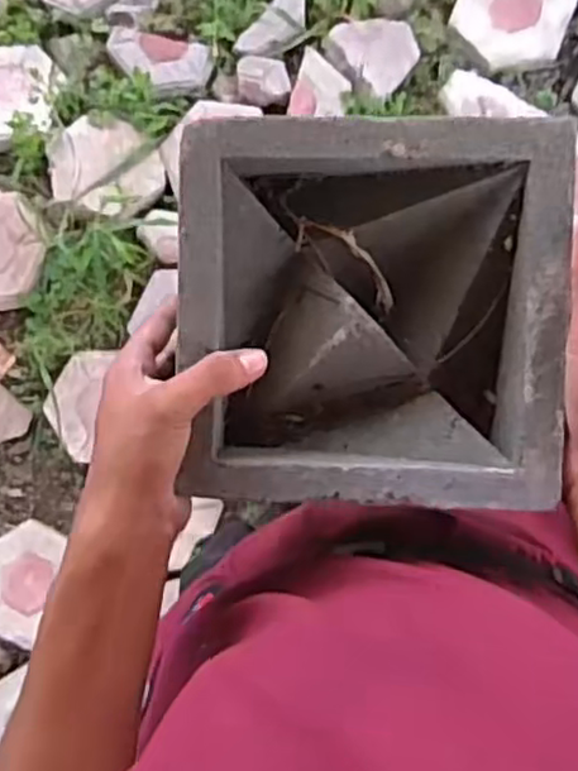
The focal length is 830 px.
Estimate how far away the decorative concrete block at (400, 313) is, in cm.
44.6
